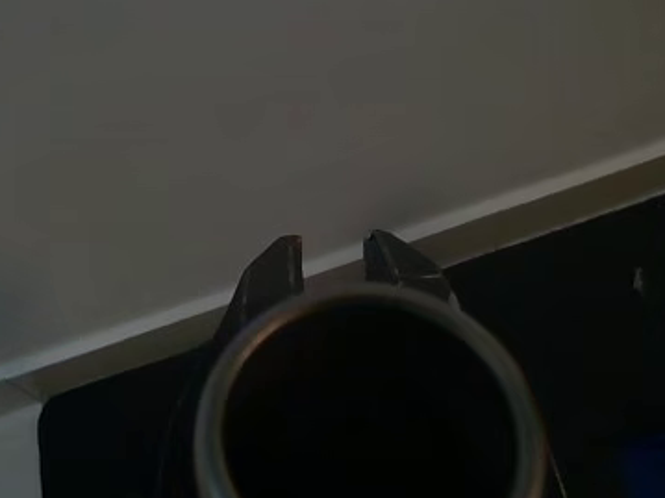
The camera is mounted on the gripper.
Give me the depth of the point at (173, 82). around 43.7 cm
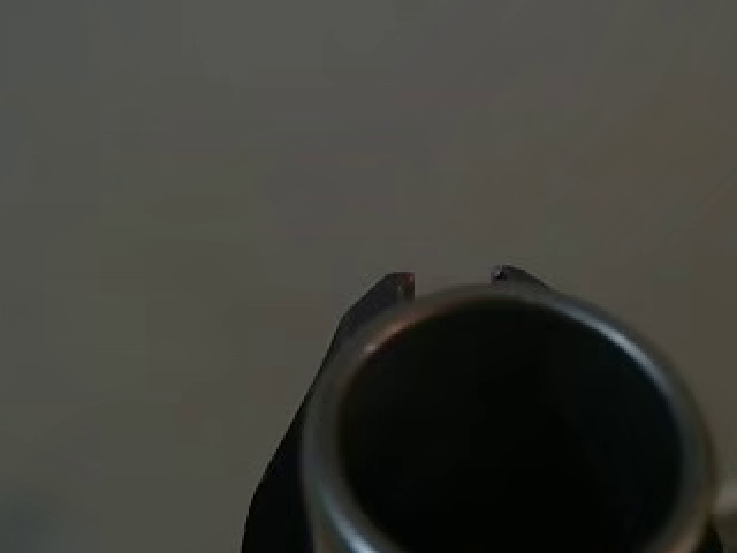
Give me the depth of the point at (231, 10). around 36.8 cm
